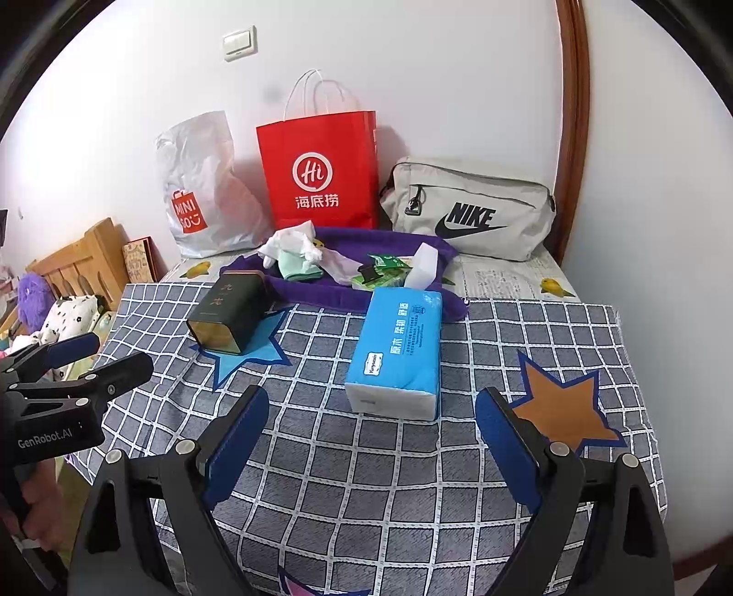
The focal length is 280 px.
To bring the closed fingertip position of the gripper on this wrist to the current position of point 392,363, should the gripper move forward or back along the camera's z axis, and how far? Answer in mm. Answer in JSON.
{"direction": "forward", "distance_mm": 139}

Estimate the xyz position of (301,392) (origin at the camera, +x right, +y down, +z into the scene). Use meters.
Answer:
(-0.083, 0.093, 0.313)

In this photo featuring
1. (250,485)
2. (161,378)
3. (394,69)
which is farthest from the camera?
(394,69)

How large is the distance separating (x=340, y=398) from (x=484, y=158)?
0.62 m

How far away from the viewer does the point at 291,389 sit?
0.32 m

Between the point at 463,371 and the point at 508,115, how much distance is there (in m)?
0.61

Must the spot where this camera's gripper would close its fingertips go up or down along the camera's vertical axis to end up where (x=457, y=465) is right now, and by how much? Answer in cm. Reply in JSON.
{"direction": "down", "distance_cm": 10.3}

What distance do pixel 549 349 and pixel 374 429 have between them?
0.26m

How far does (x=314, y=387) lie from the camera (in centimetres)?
32.1

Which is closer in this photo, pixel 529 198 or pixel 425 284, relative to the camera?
pixel 425 284

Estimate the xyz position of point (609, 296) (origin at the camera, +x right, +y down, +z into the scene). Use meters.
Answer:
(0.524, -0.035, 0.459)

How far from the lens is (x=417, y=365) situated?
266 millimetres

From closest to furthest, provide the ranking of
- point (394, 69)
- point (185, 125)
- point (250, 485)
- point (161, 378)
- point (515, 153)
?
point (250, 485) < point (161, 378) < point (185, 125) < point (394, 69) < point (515, 153)

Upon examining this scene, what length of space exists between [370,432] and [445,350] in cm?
14.5

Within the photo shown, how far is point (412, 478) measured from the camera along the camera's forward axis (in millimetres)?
228

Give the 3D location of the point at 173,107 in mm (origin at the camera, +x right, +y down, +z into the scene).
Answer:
(-554, -568, 477)

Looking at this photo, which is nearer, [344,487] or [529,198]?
[344,487]

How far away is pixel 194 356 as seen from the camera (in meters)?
0.35

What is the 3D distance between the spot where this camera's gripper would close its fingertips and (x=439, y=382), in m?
0.15

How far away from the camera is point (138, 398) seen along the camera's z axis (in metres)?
0.29

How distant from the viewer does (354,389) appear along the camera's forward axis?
26.3 cm

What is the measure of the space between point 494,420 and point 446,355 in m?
0.26

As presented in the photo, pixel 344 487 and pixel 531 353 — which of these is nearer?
pixel 344 487

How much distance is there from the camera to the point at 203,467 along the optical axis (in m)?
0.06

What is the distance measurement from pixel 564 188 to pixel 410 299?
585 mm

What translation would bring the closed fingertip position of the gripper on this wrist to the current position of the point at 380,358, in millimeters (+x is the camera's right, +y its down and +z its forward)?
(6, 9, 146)

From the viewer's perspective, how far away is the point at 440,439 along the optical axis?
252 millimetres
